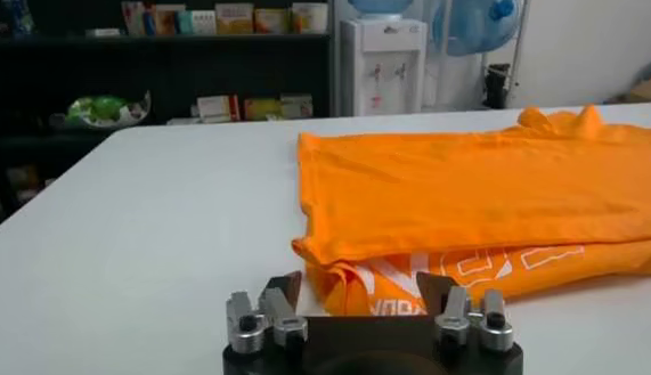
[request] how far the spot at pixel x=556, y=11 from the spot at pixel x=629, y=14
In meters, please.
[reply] roughly 0.43 m
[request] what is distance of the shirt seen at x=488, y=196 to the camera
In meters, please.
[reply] Looks like 0.37 m.
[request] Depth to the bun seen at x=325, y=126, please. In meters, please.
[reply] I can't answer that: there isn't a bun in the photo.
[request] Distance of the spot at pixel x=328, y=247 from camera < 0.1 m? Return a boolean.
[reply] False
